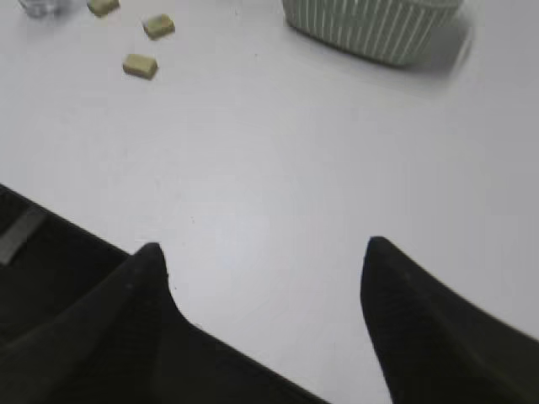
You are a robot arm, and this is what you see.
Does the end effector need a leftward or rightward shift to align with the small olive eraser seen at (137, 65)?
Left
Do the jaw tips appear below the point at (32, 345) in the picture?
No
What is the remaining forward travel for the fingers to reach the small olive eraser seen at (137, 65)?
Approximately 14.9 in
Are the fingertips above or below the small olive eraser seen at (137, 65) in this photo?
Below
